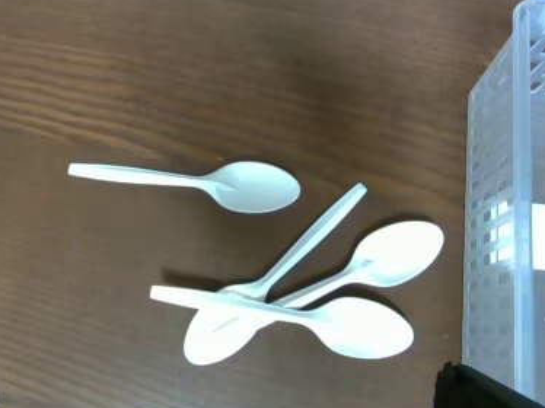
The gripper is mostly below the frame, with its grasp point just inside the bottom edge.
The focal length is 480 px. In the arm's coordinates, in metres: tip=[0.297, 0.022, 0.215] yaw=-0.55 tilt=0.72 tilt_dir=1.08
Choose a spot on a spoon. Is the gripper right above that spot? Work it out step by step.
Spoon: at (365, 331)
Going straight down, the gripper lands at: (222, 360)
Offset right in the image ≈ 0.092 m
Offset up in the image ≈ 0.019 m
Image right, in the arm's axes = (cos(yaw), sin(yaw)) = (cos(-0.55), sin(-0.55)) = (0.853, -0.523)
Image up, in the arm's axes = (-sin(yaw), cos(yaw)) = (0.523, 0.853)
Move = offset right × image right + offset up × image up = 0.092 × (0.853, -0.523) + 0.019 × (0.523, 0.853) = (0.088, -0.032) m
New position = tip + move = (0.297, 0.022) + (0.088, -0.032) = (0.385, -0.010) m
Length of the move = √(0.088² + (-0.032)²) = 0.094 m
Lined up (within 0.02 m)? 0.094 ≥ 0.02, so no
